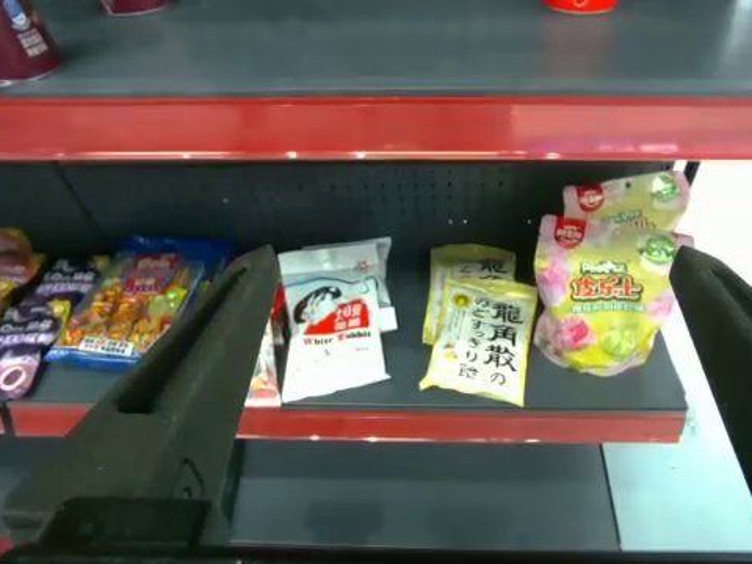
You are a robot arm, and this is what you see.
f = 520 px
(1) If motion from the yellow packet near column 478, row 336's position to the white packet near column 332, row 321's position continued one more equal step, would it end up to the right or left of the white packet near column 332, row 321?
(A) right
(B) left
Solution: (B)
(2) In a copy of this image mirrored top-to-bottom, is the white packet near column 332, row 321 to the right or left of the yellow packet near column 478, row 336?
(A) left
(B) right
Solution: (A)
